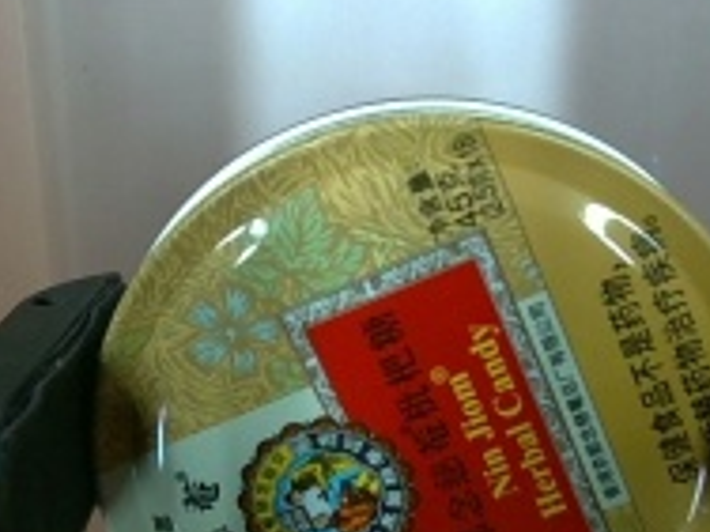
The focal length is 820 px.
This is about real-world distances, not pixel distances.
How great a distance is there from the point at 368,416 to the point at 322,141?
24 mm

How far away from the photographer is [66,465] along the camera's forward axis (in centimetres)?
7.3

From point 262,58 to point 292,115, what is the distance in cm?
1.1

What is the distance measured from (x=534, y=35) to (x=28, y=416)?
107 millimetres

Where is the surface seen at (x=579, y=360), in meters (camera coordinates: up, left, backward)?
(-0.008, -0.019, -0.071)

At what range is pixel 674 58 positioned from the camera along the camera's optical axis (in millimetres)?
141

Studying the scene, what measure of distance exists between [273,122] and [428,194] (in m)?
0.082

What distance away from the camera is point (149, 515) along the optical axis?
0.075 metres

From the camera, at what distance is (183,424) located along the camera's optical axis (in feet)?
0.239

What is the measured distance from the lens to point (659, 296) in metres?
0.070

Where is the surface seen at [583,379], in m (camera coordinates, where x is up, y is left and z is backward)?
(-0.010, -0.020, -0.071)

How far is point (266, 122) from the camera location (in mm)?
145

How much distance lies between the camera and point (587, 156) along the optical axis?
0.222 ft

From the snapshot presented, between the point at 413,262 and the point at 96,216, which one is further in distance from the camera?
the point at 96,216

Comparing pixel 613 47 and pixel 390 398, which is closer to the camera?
pixel 390 398

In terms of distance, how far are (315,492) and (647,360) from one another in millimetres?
31

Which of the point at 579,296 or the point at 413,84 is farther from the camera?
the point at 413,84

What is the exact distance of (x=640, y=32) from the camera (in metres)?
0.140

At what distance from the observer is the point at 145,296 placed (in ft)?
0.236

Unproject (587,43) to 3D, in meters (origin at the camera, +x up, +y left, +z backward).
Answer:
(0.038, -0.040, -0.141)

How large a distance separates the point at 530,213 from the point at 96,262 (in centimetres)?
10.4
